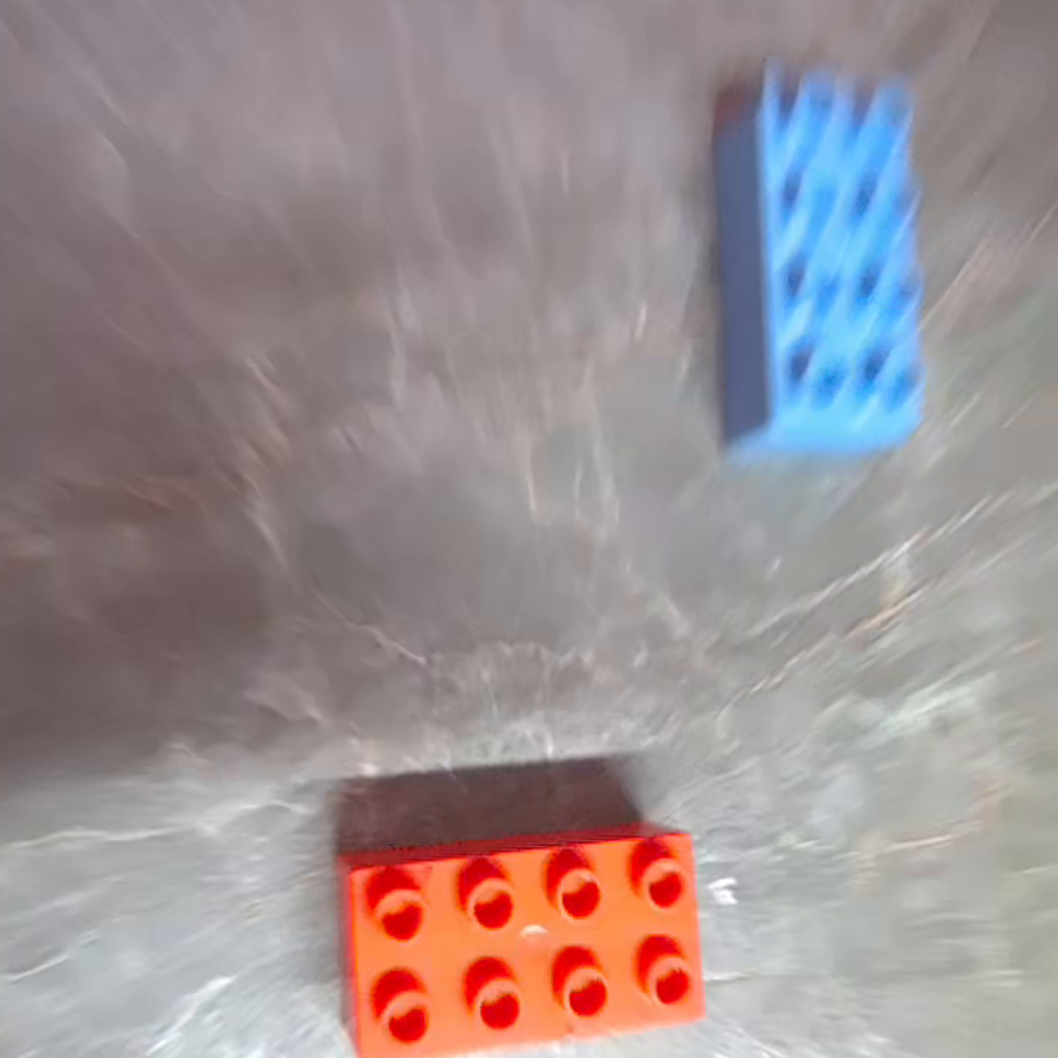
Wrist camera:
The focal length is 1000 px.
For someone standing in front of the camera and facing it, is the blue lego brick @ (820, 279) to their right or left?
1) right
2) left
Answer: 2
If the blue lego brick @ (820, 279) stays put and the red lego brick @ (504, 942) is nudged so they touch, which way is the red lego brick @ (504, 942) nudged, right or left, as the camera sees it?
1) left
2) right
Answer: 2
